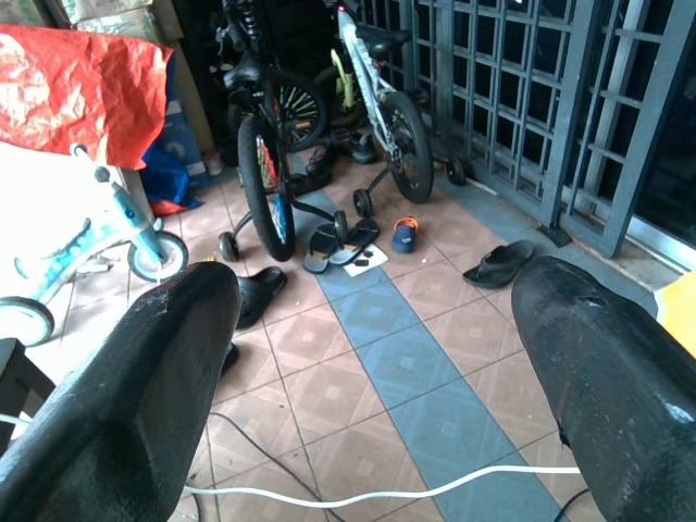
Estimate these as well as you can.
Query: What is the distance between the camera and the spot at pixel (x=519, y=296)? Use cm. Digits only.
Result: 9.7
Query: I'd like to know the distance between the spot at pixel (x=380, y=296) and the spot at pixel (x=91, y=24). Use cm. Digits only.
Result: 130.5
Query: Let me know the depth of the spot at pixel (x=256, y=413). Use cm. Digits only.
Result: 102.7
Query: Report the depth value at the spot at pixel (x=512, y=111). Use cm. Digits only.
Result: 128.9
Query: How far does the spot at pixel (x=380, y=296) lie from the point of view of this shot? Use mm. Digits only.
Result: 1220
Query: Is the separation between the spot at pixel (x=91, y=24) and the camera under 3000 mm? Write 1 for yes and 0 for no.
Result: 1
